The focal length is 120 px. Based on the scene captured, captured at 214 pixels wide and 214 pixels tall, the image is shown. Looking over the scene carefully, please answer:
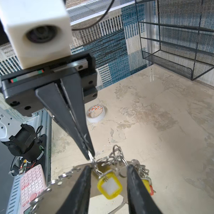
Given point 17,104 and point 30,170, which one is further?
point 30,170

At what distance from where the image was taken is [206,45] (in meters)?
0.464

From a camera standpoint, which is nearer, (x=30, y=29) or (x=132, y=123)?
(x=30, y=29)

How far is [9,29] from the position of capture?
0.204 ft

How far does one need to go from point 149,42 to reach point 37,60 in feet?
2.517

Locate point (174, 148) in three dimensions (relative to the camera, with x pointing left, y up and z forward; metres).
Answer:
(-0.209, -0.118, 0.369)

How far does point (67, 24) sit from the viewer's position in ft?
0.243

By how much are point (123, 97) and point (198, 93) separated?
0.327 meters

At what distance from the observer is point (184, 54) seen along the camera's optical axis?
1.884 ft

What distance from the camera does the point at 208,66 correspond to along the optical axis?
0.466m

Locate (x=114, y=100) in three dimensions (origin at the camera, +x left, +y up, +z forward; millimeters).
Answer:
(-39, 34, 626)

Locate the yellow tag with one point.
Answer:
(109, 185)

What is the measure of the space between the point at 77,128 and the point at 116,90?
581 mm

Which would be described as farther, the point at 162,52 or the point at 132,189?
the point at 162,52

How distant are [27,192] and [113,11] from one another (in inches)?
31.61

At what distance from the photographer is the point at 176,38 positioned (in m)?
0.583

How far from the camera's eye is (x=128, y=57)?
771 millimetres

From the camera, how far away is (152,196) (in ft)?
0.986
